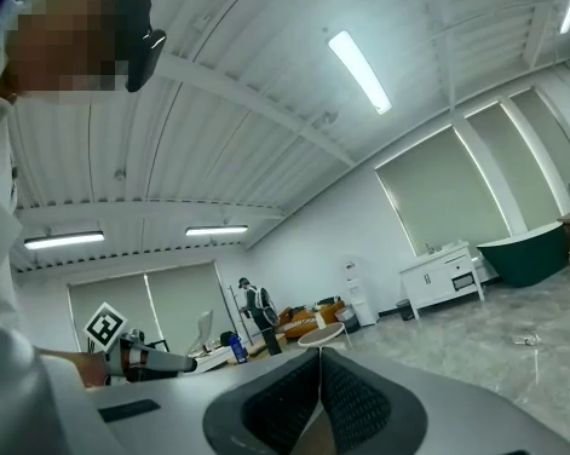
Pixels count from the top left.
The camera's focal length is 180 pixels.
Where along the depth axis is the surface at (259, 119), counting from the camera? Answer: 6.6 ft
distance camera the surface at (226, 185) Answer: 9.6 ft
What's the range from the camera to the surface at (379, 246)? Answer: 9.6 ft
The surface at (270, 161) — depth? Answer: 9.0 ft
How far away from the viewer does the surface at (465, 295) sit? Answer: 5.7 ft
